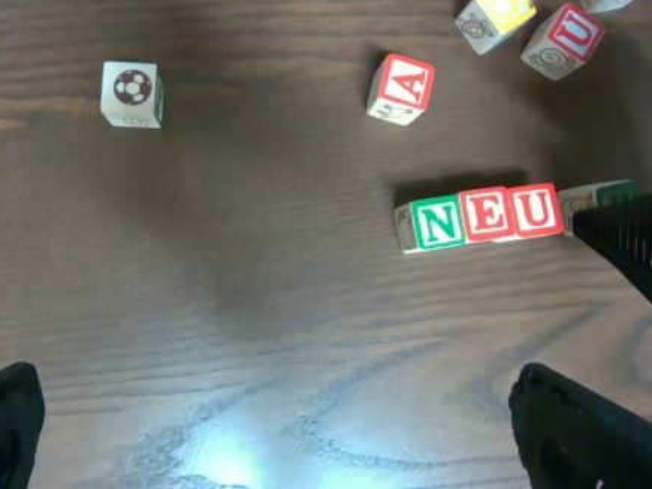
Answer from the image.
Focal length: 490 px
Prompt: From where the fingers are now, what move reaches the cube near x=130, y=100? Give all three directions. (in centimetres) Format: JSON Use signs: + is right and up and forward.
Response: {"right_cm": -8.0, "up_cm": 1.2, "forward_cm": 20.5}

